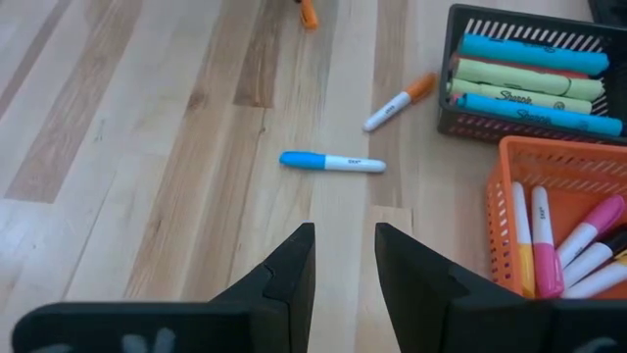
After going 30 centimeters forward, am I still short of the black bin @ (460, 117)? Return a boolean.
False
Straight-line distance, gripper fingertips to the orange bin @ (509, 156)? Tell me briefly.
approx 18.0 centimeters
Please report the left/right offset of the black bin @ (460, 117) from the gripper. Tell me briefly.
10.3 centimeters right to line up with the black bin @ (460, 117).
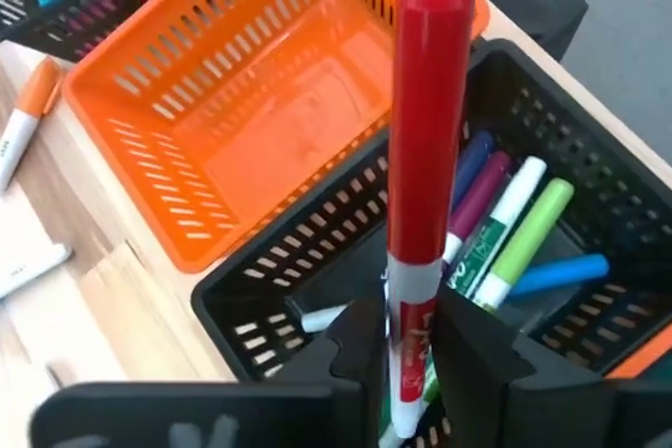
Straight-line distance, gripper fingertips to the red-capped marker @ (431, 137)? Tell me briefly.
approx 5.8 centimeters
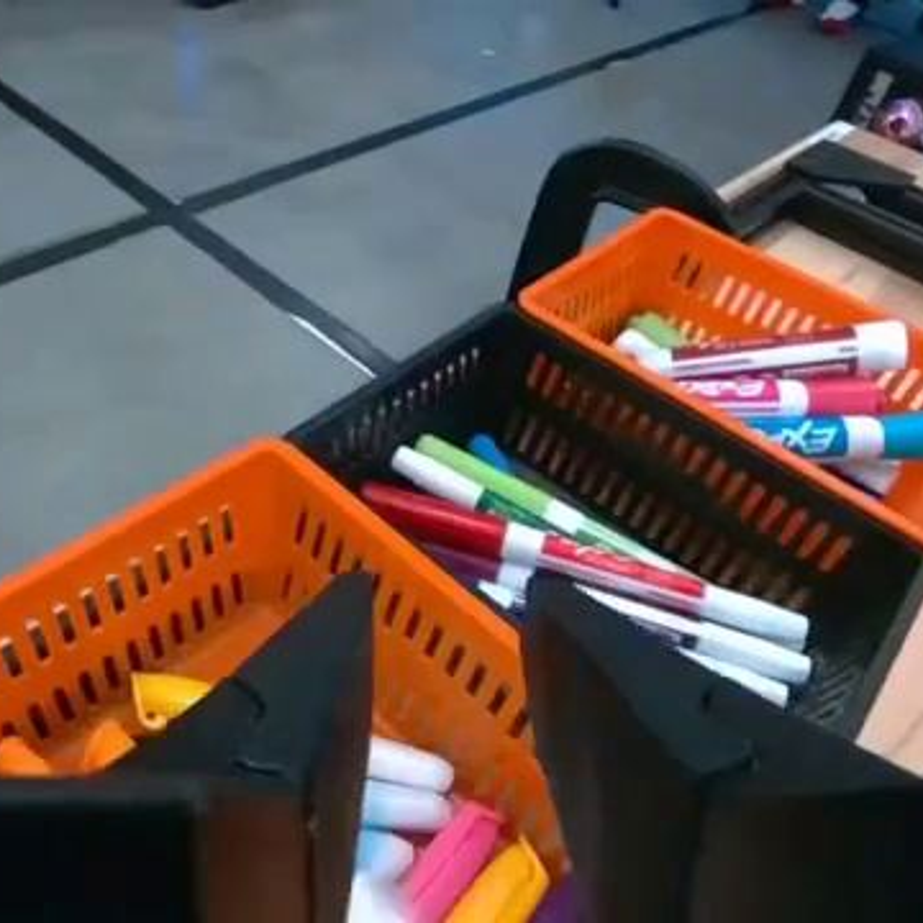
Straight-line distance, gripper fingertips to the markers @ (580, 555)? Tell me briefly.
approx 14.7 centimeters
